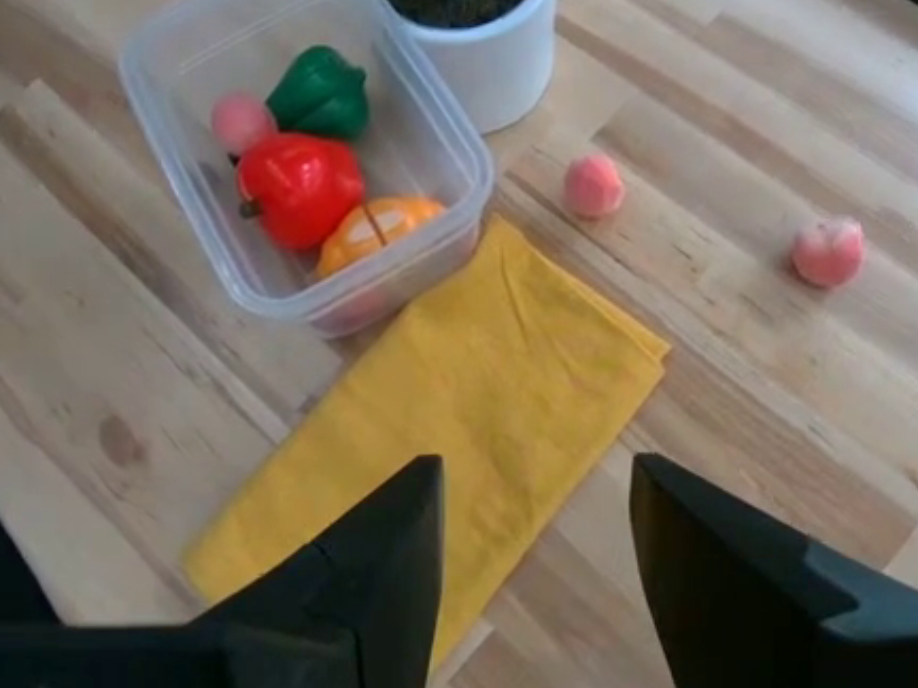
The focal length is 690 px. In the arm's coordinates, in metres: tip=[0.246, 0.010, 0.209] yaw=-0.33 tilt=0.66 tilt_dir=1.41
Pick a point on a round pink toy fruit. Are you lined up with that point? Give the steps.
Round pink toy fruit: at (591, 185)
Where the gripper would land if lowered straight down: (566, 540)
Gap right in the image ≈ 0.019 m
Gap up in the image ≈ 0.173 m
Image right, in the arm's axes = (cos(yaw), sin(yaw)) = (cos(-0.33), sin(-0.33)) = (0.946, -0.324)
Image up, in the arm's axes = (-sin(yaw), cos(yaw)) = (0.324, 0.946)
Move = gap right * image right + gap up * image up = 0.019 * (0.946, -0.324) + 0.173 * (0.324, 0.946) = (0.074, 0.158) m
New position = tip + move = (0.246, 0.010) + (0.074, 0.158) = (0.320, 0.168) m
Length of the move = sqrt(0.074^2 + 0.158^2) = 0.174 m
Lined up (within 0.02 m)? 0.174 >= 0.02, so no
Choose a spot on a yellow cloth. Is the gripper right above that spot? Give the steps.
Yellow cloth: at (502, 381)
Where the gripper would land if lowered straight down: (566, 540)
Gap right in the image ≈ -0.029 m
Gap up in the image ≈ 0.075 m
Image right, in the arm's axes = (cos(yaw), sin(yaw)) = (cos(-0.33), sin(-0.33)) = (0.946, -0.324)
Image up, in the arm's axes = (-sin(yaw), cos(yaw)) = (0.324, 0.946)
Move = gap right * image right + gap up * image up = -0.029 * (0.946, -0.324) + 0.075 * (0.324, 0.946) = (-0.003, 0.080) m
New position = tip + move = (0.246, 0.010) + (-0.003, 0.080) = (0.243, 0.090) m
Length of the move = sqrt((-0.003)^2 + 0.080^2) = 0.080 m
Lined up (within 0.02 m)? 0.080 >= 0.02, so no
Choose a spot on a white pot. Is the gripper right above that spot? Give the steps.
White pot: at (494, 56)
Where the gripper would land if lowered straight down: (566, 540)
Gap right in the image ≈ -0.027 m
Gap up in the image ≈ 0.223 m
Image right, in the arm's axes = (cos(yaw), sin(yaw)) = (cos(-0.33), sin(-0.33)) = (0.946, -0.324)
Image up, in the arm's axes = (-sin(yaw), cos(yaw)) = (0.324, 0.946)
Move = gap right * image right + gap up * image up = -0.027 * (0.946, -0.324) + 0.223 * (0.324, 0.946) = (0.047, 0.220) m
New position = tip + move = (0.246, 0.010) + (0.047, 0.220) = (0.293, 0.230) m
Length of the move = sqrt(0.047^2 + 0.220^2) = 0.225 m
Lined up (within 0.02 m)? 0.225 >= 0.02, so no
